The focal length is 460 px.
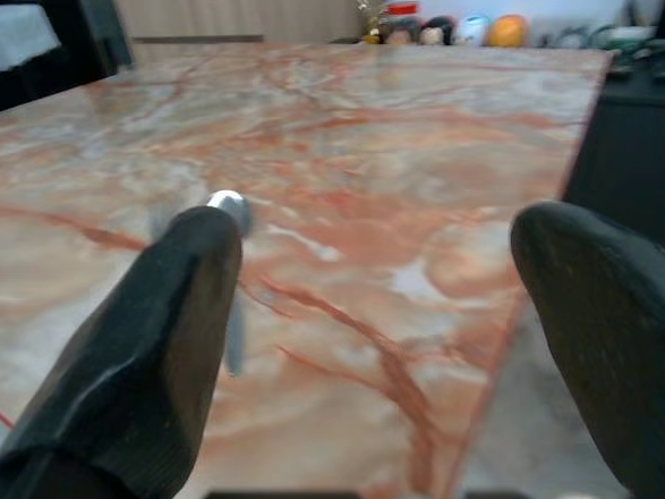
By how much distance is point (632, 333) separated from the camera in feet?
0.22

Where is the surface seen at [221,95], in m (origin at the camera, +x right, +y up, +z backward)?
(-0.179, 0.247, -0.729)

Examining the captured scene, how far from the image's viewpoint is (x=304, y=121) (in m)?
0.58

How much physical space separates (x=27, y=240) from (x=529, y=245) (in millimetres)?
427

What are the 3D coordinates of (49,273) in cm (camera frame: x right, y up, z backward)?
(-21.9, -1.9, -35.0)

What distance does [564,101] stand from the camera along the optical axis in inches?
22.59

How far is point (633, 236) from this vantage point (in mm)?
75

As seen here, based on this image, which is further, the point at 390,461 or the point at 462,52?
the point at 462,52

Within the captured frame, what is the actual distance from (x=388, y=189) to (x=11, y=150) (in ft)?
1.71

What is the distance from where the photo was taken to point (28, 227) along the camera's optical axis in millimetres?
414

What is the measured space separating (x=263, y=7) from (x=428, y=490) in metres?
1.22

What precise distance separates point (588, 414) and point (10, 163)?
2.177 ft

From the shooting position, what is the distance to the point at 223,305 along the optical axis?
0.287 ft

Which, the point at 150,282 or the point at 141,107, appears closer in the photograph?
the point at 150,282

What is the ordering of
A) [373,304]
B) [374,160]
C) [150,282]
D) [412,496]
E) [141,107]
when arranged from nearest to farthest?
1. [150,282]
2. [412,496]
3. [373,304]
4. [374,160]
5. [141,107]

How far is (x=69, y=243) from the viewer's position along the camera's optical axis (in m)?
0.38

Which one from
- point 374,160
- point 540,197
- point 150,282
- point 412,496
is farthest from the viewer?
point 374,160

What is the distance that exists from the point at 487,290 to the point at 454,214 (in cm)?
9.3

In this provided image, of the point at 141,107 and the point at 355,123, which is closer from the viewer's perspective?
the point at 355,123

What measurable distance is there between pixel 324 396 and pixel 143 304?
0.19m

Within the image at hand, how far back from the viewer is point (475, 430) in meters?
0.22

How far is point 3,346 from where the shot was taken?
28.8 cm

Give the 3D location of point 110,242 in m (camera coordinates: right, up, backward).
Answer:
(-0.186, 0.006, -0.380)
